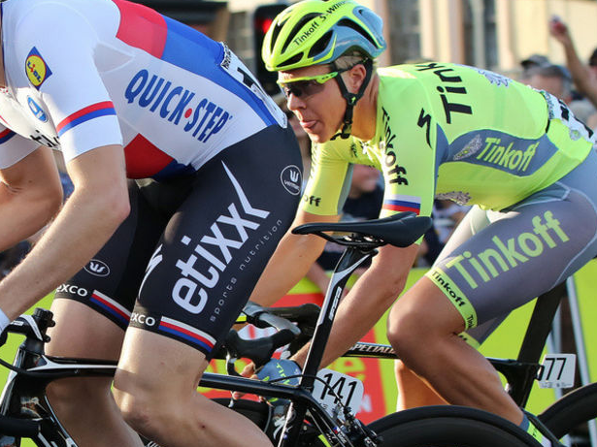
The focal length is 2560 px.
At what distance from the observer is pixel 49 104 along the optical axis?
615cm

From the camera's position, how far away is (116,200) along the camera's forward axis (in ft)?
19.9

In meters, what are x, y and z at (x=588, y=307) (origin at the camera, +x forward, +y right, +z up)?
(13.71, 1.55, -0.45)

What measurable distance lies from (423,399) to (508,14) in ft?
134

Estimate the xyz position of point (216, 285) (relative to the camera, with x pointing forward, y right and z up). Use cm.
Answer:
(665, -21, -16)

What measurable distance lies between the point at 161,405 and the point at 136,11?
112 centimetres

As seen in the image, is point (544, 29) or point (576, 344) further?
point (544, 29)

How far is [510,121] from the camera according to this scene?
8528 millimetres

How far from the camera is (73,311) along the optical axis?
23.5 feet

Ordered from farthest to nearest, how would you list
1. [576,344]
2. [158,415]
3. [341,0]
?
[576,344]
[341,0]
[158,415]

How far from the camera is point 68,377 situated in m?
6.80

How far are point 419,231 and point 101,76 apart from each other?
3.47 feet

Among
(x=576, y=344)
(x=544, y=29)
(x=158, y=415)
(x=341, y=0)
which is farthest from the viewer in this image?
(x=544, y=29)

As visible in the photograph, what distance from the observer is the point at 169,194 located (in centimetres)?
722

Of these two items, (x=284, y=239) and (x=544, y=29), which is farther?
(x=544, y=29)

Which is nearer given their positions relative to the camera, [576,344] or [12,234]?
[12,234]

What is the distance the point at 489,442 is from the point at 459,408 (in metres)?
0.14

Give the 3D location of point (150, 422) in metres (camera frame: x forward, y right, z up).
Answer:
(6.49, -0.37, -0.50)

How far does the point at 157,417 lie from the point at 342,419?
0.83 meters

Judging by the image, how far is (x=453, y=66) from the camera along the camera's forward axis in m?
8.65

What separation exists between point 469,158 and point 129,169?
65.1 inches

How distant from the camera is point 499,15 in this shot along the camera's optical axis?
4976cm

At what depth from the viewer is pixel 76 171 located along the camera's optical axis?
608 centimetres
